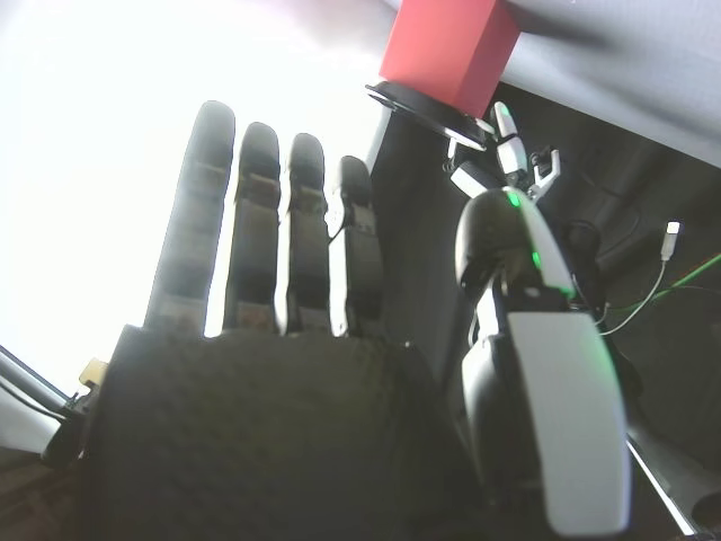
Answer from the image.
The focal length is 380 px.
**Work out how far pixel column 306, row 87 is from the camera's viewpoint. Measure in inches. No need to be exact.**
24 inches

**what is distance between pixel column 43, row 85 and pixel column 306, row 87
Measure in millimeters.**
343 millimeters

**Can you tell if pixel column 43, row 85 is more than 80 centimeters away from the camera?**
nope

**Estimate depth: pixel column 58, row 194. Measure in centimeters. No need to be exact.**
45 centimeters

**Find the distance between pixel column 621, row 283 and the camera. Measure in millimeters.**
1076 millimeters

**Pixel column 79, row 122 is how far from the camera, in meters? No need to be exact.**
0.44 meters

